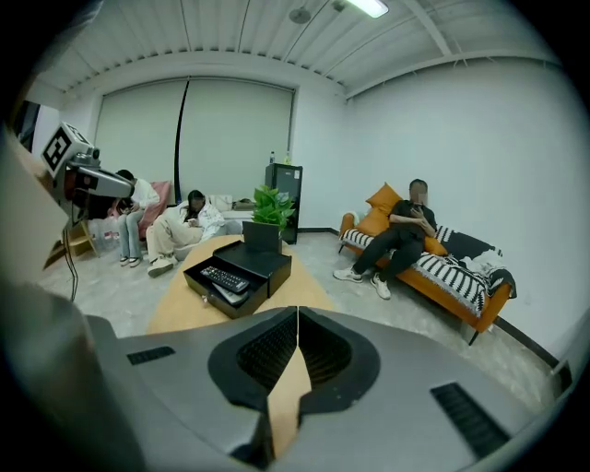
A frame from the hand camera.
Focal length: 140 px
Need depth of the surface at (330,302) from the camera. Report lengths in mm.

Roughly 384 millimetres

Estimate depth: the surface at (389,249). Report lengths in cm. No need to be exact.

Roughly 109 centimetres

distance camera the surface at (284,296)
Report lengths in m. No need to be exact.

Roughly 0.40 metres

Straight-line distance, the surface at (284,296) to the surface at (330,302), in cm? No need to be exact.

Roughly 14 centimetres

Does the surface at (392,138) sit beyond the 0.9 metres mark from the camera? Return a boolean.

True

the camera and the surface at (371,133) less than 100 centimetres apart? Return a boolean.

False

